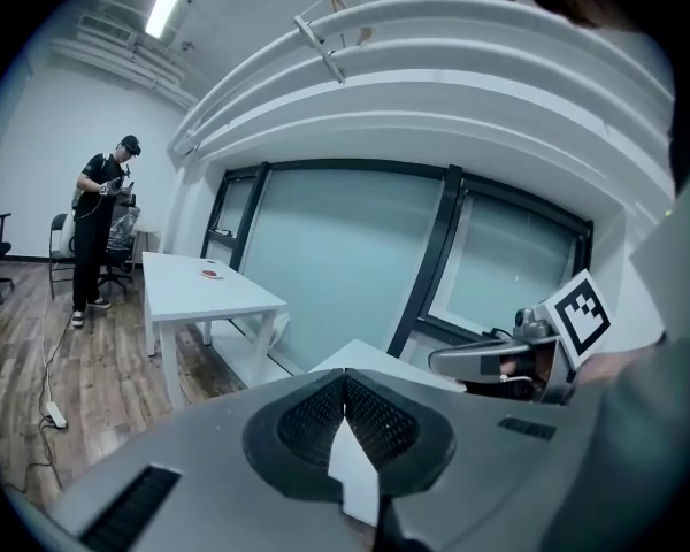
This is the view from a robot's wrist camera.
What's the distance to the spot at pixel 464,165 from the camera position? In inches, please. ~29.5 in
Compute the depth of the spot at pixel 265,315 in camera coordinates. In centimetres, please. ~85.7 cm
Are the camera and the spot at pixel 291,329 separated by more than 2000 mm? No
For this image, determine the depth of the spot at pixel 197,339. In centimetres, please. ~124.5 cm
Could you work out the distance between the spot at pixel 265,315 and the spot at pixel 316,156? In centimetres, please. ~122.9 cm
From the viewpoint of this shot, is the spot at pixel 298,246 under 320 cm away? Yes
